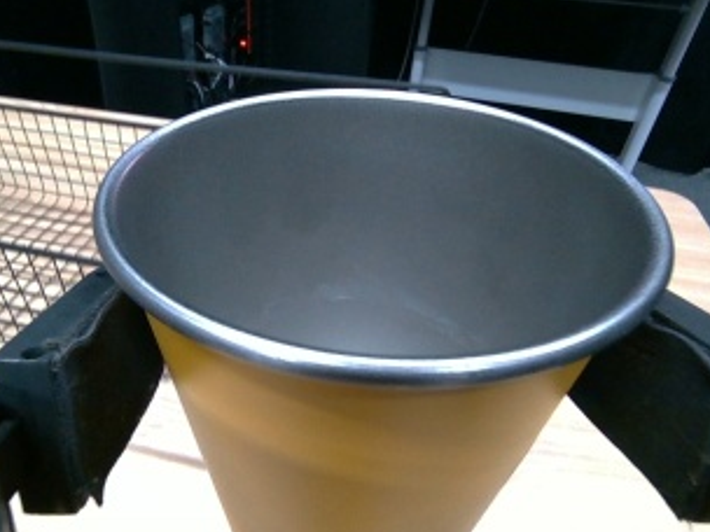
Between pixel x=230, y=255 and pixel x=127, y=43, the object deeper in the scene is pixel x=127, y=43.
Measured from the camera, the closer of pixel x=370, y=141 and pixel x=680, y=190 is pixel x=370, y=141.
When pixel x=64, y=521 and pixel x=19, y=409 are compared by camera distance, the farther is pixel x=64, y=521.
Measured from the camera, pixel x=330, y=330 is 0.127 metres away.
